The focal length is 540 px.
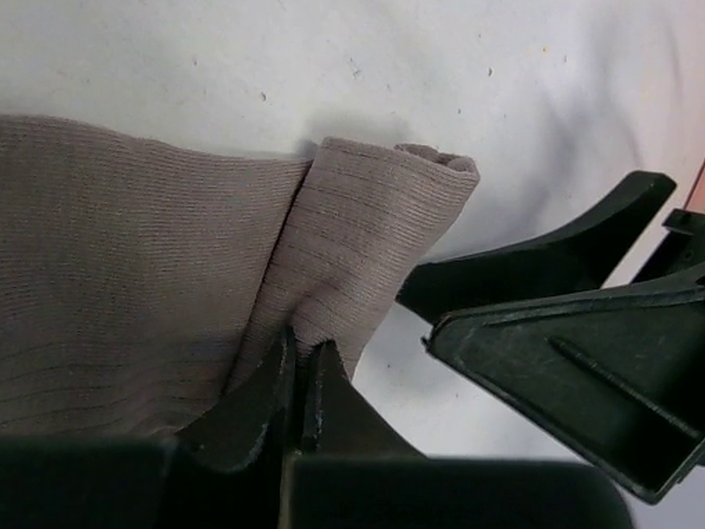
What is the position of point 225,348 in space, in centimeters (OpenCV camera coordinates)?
(-3.8, 2.5, 16.0)

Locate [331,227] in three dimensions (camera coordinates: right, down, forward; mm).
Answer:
(-6, -10, 151)

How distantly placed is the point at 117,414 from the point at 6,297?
0.04 m

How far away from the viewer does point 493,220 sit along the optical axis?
0.26 meters

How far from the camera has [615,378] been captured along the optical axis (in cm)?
16.0

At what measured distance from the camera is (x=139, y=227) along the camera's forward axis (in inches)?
4.95

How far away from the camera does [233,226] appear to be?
14.6cm

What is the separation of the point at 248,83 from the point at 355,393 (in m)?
0.09

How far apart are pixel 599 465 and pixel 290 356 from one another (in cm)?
10.4

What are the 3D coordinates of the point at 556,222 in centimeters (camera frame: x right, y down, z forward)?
(11.5, -2.4, 31.3)

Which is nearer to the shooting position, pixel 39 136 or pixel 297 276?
pixel 39 136

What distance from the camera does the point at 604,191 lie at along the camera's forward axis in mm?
352

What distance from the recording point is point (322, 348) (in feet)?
0.42

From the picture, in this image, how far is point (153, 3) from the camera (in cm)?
11.8

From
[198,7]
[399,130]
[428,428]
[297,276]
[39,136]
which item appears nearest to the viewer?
[39,136]

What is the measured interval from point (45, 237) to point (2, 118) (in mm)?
25

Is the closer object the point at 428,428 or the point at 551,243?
the point at 551,243

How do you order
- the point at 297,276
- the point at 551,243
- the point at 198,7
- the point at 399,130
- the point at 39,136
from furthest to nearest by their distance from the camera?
the point at 551,243, the point at 399,130, the point at 297,276, the point at 198,7, the point at 39,136

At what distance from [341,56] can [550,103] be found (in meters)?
0.14

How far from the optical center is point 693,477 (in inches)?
25.92

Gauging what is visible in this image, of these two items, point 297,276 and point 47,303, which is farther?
point 297,276

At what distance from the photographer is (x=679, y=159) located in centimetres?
45.3

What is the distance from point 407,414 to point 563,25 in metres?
0.19
